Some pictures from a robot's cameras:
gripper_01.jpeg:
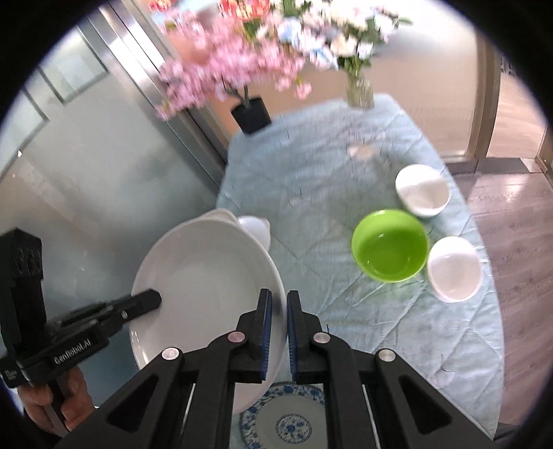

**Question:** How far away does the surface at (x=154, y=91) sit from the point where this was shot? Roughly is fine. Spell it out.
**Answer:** five hundred seventy-nine millimetres

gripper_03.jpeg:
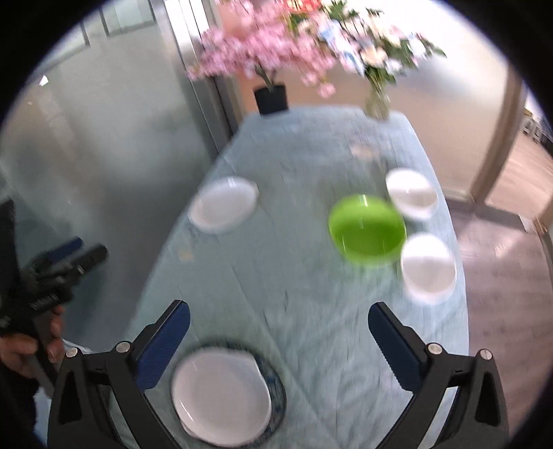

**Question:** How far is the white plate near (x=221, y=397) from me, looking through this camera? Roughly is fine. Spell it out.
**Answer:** two hundred nineteen millimetres

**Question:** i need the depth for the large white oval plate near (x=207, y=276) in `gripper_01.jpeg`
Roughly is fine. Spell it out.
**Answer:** one hundred fifty millimetres

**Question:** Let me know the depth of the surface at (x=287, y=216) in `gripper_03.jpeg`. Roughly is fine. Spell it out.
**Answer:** four hundred twelve millimetres

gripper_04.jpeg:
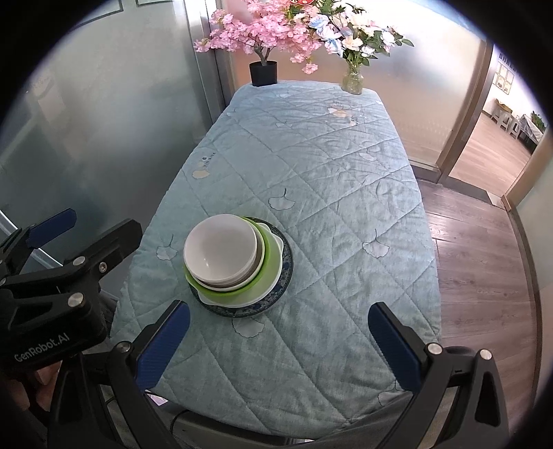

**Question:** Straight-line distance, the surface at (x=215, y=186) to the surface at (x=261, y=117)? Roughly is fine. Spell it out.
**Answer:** three hundred twenty-one millimetres

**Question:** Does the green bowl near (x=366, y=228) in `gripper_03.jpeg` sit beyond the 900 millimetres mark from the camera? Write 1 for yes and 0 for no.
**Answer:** 0

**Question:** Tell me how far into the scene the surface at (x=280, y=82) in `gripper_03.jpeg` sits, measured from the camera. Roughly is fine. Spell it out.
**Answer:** seven hundred twenty-eight millimetres

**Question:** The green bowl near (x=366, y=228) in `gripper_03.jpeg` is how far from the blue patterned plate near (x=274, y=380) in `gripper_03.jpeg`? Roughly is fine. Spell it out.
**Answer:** two hundred eighty-six millimetres

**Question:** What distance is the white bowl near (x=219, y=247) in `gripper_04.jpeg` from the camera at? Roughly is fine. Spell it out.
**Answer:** two hundred seventy-one millimetres

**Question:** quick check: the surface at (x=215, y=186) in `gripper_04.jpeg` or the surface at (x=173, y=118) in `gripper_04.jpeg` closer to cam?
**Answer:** the surface at (x=215, y=186) in `gripper_04.jpeg`

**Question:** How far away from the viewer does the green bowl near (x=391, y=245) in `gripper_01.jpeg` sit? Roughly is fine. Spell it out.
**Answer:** three hundred twenty-three millimetres

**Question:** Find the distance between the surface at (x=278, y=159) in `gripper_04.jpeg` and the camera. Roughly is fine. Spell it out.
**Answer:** four hundred ninety-eight millimetres

